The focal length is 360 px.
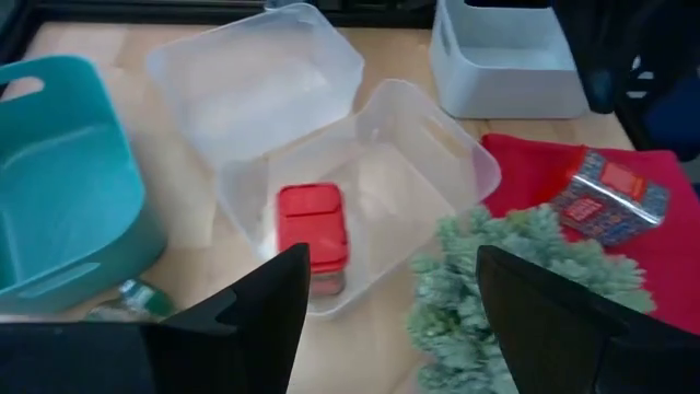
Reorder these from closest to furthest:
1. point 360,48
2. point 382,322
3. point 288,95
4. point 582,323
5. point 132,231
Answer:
1. point 582,323
2. point 132,231
3. point 382,322
4. point 288,95
5. point 360,48

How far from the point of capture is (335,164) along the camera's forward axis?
0.367 meters

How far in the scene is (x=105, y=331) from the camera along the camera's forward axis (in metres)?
0.036

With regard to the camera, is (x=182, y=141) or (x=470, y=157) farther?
(x=182, y=141)

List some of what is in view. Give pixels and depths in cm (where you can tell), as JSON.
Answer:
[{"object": "teal bin", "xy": [66, 187], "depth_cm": 32.9}, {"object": "clear tub", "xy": [361, 180]}, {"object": "spiky green plant ball", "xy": [464, 287], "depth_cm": 19.3}]

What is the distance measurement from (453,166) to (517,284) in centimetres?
26.1

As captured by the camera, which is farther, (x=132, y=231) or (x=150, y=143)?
(x=150, y=143)

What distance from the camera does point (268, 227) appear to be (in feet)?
1.079

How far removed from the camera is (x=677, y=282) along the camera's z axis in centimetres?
31.4

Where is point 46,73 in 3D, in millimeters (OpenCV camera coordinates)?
(-271, -112, 310)

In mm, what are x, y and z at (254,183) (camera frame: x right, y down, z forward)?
(-98, -17, 350)

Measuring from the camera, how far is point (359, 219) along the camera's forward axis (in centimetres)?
33.9

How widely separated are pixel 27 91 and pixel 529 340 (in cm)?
44.0

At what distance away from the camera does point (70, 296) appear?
25.5cm

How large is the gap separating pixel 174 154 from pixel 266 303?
339 millimetres

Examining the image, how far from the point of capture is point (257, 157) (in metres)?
0.365

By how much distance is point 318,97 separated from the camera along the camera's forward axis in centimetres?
40.5

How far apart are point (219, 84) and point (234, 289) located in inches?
15.00
